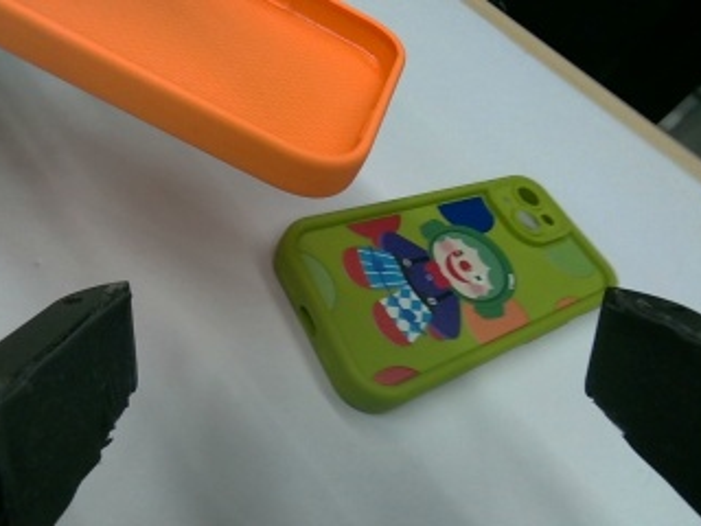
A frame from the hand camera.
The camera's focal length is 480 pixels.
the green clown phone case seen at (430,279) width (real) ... 0.073 m
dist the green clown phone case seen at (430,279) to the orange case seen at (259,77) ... 0.097 m
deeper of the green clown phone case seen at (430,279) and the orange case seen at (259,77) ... the green clown phone case
